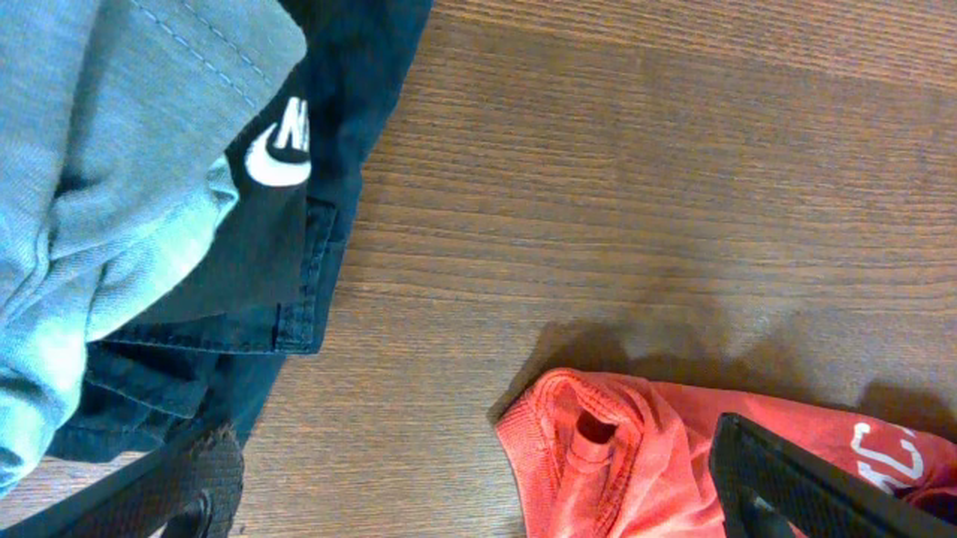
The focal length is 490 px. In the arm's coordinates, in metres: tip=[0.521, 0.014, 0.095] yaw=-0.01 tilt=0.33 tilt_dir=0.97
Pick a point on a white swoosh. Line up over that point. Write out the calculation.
White swoosh: at (274, 172)
Where the gripper would land: (429, 309)
Error right in the image ≈ -0.046 m
Error up in the image ≈ 0.053 m
Image right, in the arm's axes = (cos(yaw), sin(yaw)) = (cos(-0.01), sin(-0.01)) = (1.000, -0.010)
Image up, in the arm's axes = (-sin(yaw), cos(yaw)) = (0.010, 1.000)
Move = error right * image right + error up * image up = -0.046 * (1.000, -0.010) + 0.053 * (0.010, 1.000) = (-0.045, 0.053) m
Goal = tip + move = (0.521, 0.014) + (-0.045, 0.053) = (0.476, 0.067) m
Length of the move = sqrt((-0.045)^2 + 0.053^2) = 0.070 m
Lined up to begin with (within 0.02 m)? 0.070 >= 0.02, so no
